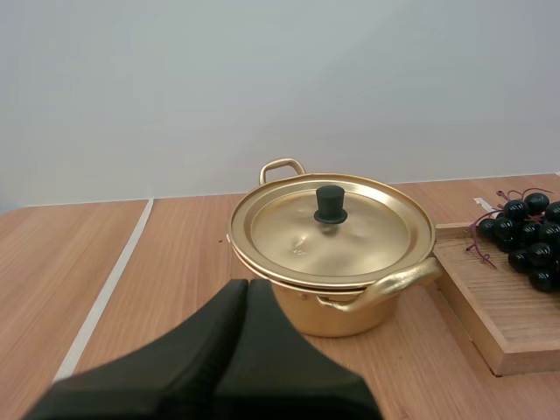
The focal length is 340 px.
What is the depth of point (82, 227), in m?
0.429
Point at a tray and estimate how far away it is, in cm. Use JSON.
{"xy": [510, 319], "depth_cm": 27.2}
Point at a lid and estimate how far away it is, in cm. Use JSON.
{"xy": [316, 231], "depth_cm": 27.3}
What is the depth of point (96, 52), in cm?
39.1
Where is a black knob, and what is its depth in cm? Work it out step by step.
Position in the image: (331, 213)
Edges: (330, 185), (330, 223)
Span in pixels = 223 - 185 = 38 px
Physical span ≈ 3.1 cm
Distance = focal length * physical span / span in pixels = 340 * 3.1 / 38 = 27.7 cm
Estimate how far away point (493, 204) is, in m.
0.445
